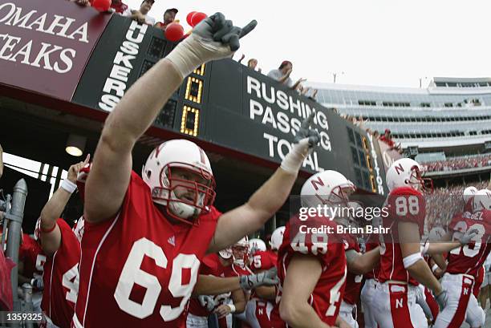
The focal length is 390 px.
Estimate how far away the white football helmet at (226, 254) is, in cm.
441.4
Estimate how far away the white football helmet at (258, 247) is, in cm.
624.2
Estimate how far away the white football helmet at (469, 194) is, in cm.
444.1
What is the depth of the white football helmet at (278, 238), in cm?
534.0
